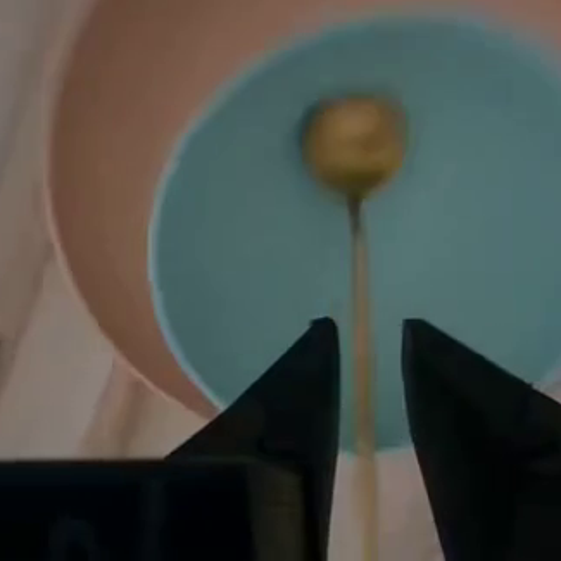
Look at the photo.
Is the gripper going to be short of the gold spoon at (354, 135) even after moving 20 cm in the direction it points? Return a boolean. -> False
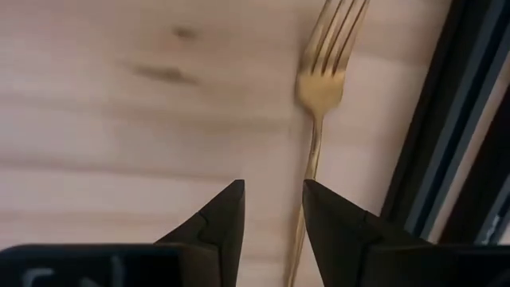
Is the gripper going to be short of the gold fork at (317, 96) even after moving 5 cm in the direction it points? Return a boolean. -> False
